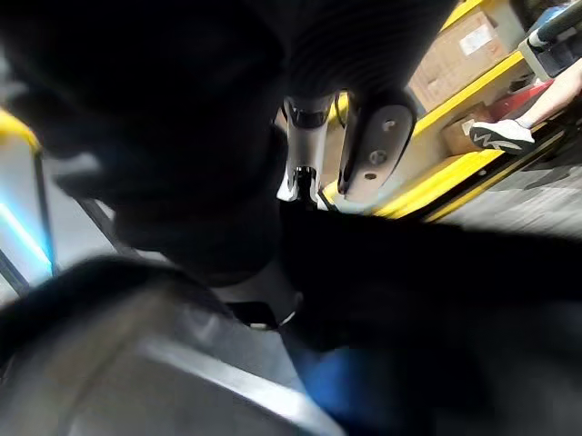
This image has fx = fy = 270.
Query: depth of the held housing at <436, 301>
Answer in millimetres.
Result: roughly 84 millimetres
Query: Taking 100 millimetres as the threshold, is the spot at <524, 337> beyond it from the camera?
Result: no
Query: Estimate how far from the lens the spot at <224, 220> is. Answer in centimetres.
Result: roughly 6 centimetres
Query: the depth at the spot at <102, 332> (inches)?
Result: roughly 3 inches
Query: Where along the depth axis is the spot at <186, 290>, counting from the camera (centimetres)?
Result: roughly 8 centimetres
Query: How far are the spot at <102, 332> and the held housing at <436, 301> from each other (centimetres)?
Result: roughly 10 centimetres
